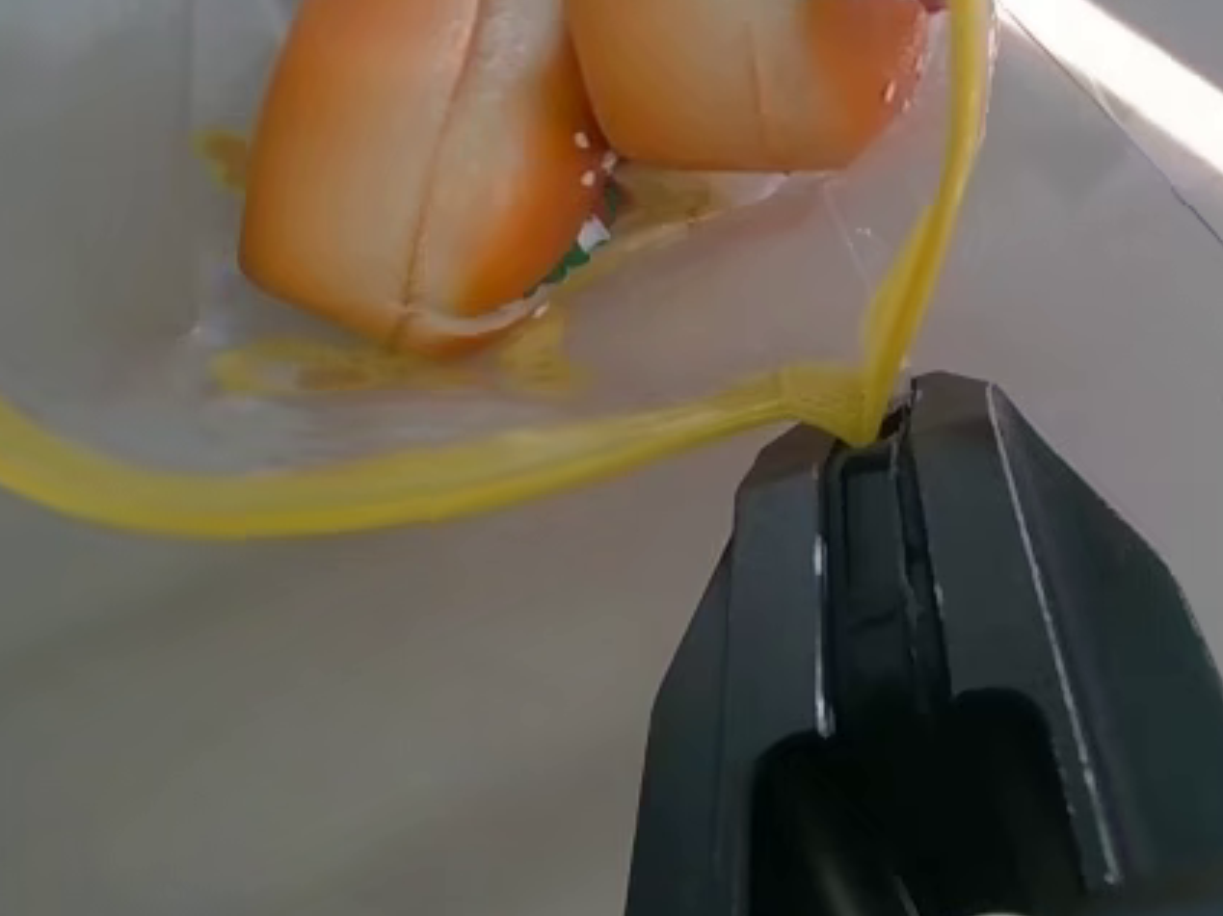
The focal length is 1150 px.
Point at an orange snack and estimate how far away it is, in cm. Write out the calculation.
Pixel: (426, 171)
Endpoints: (282, 57), (603, 164)
Apparent size = √((603 - 282)² + (164 - 57)²) = 338 px
Real size ≈ 4.6 cm
Depth = focal length × real size / apparent size = 1150 × 4.6 / 338 = 15.7 cm
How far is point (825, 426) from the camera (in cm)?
9.4
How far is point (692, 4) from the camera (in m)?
0.153
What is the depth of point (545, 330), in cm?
15.5
